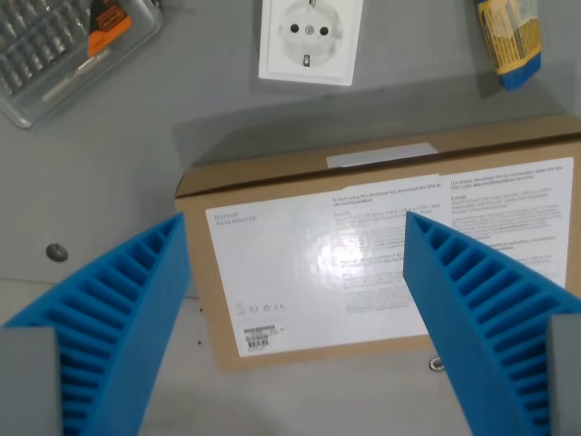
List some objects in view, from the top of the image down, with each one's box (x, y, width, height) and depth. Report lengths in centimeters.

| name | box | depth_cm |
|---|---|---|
| white power socket | [259, 0, 104, 85] | 35.7 |
| yellow blue packet | [478, 0, 64, 90] | 35.7 |
| brown cardboard box | [176, 115, 405, 256] | 37.7 |

